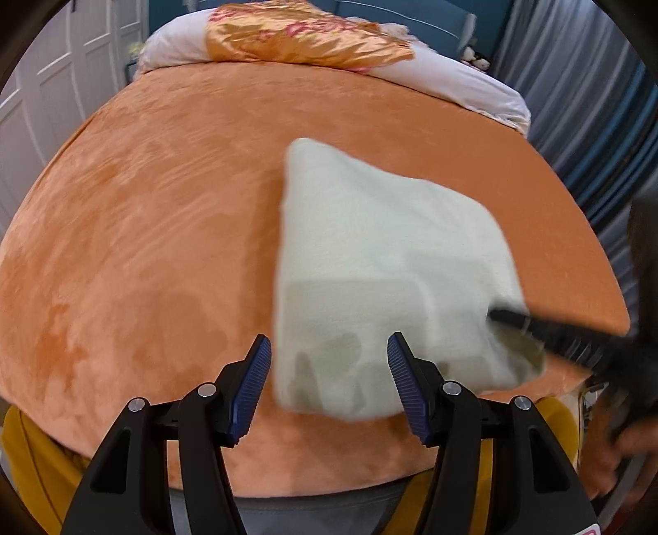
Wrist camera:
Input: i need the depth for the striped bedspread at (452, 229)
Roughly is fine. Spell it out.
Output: Not found
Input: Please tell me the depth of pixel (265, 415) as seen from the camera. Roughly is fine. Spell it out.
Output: Seventeen centimetres
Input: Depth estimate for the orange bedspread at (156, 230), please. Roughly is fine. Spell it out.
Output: Twenty-three centimetres
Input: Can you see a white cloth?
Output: Yep
